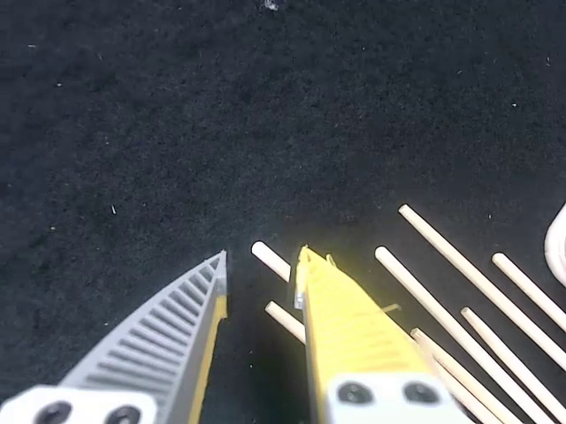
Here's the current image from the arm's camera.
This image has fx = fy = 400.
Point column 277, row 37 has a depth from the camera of 18.6 centimeters.
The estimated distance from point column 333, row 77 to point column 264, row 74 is 3.2 centimeters.
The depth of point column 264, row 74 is 18.2 centimeters.
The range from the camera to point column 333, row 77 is 18.7 centimeters.
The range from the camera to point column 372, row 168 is 18.1 centimeters.
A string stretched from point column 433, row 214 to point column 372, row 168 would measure 3.4 centimeters.
